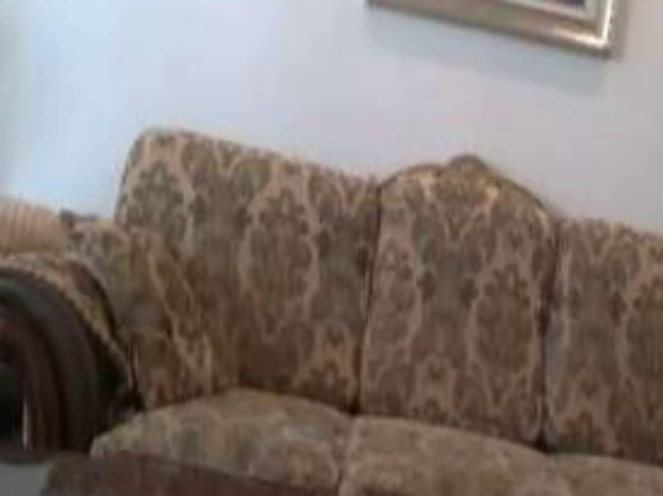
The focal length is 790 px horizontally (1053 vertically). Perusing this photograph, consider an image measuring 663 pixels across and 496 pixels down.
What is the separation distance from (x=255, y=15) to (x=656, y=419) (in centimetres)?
157.5

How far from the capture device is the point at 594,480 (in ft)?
6.296

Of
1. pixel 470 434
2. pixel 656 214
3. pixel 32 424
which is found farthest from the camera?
pixel 656 214

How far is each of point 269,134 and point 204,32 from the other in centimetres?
32.0

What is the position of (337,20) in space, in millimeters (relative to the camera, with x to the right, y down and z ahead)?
(28, -549, 2641)

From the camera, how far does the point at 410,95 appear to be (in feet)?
8.625

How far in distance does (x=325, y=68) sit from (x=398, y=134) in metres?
0.285

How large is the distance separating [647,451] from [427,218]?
0.817 meters

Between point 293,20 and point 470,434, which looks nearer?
point 470,434

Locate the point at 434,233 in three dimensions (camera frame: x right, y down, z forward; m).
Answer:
(0.310, -0.029, 2.336)

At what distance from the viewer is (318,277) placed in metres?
2.309

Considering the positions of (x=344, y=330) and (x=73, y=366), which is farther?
(x=344, y=330)

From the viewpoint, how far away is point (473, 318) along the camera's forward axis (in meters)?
2.277

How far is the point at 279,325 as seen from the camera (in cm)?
227.8

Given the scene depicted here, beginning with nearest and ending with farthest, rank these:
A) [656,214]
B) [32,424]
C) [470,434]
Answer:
1. [32,424]
2. [470,434]
3. [656,214]

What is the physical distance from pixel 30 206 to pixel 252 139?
696 millimetres

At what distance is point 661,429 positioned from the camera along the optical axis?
2.165 metres

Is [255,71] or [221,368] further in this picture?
[255,71]

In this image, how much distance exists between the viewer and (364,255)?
2.341 metres

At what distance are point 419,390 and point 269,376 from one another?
1.409 feet

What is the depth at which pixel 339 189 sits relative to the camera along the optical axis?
93.34 inches

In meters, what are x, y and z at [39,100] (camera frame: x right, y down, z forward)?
(-0.935, -0.350, 2.694)

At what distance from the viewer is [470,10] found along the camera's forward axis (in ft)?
8.564
